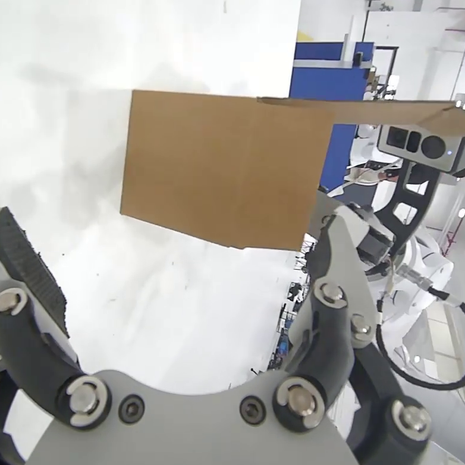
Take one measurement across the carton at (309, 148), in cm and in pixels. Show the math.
True size ~ 6.4 cm
Opposite edges: (307, 225), (311, 100)
Apparent size = sqrt((311 - 307)**2 + (225 - 100)**2) = 125 px
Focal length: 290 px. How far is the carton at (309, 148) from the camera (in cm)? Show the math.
Depth = focal length * true size / apparent size = 290 * 6.4 / 125 = 14.8 cm
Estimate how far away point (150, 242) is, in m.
0.232
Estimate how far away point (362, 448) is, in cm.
6.2
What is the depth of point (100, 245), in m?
0.182
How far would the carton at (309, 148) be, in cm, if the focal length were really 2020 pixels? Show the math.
Depth = focal length * true size / apparent size = 2020 * 6.4 / 125 = 103.4 cm
